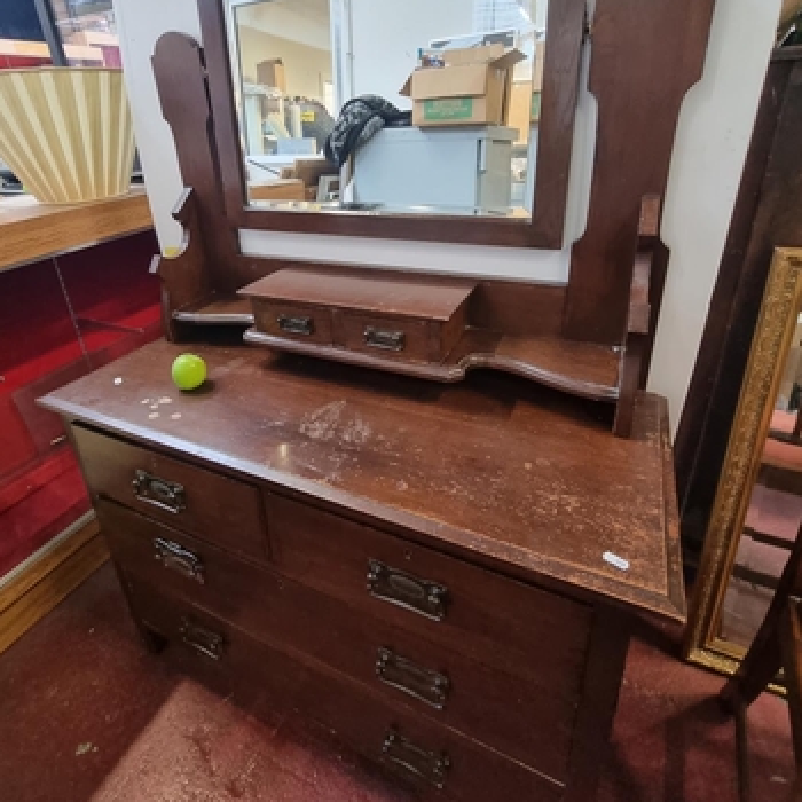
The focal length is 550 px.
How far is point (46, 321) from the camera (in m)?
1.517
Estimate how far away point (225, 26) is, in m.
1.064
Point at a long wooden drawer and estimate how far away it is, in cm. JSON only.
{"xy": [349, 642], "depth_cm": 91.3}
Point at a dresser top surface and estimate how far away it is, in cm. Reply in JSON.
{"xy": [420, 457], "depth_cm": 82.9}
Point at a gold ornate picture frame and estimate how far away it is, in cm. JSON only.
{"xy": [743, 459], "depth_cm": 107.8}
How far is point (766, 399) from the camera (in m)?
1.041
